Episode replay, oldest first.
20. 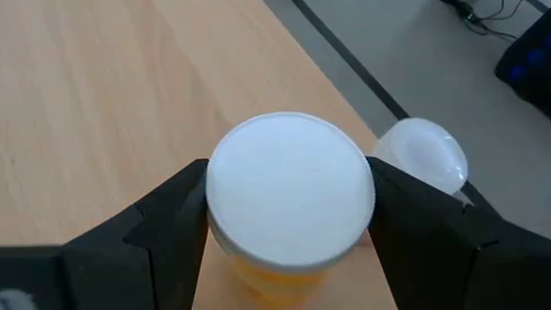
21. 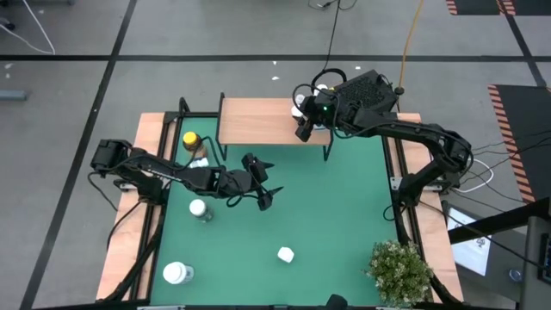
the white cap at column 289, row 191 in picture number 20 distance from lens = 4 inches
